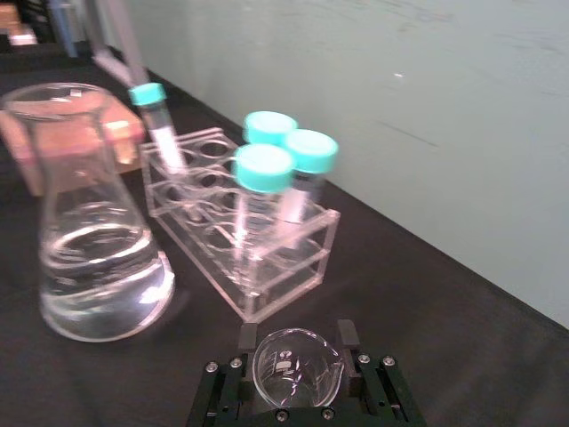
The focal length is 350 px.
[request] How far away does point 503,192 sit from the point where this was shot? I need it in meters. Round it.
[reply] 0.53 m
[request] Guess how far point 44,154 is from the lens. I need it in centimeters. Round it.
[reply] 17 cm
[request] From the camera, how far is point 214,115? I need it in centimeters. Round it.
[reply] 52 cm
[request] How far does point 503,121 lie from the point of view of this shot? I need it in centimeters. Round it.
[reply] 49 cm
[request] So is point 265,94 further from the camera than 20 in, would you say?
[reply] yes
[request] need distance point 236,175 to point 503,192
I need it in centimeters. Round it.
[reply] 49 cm
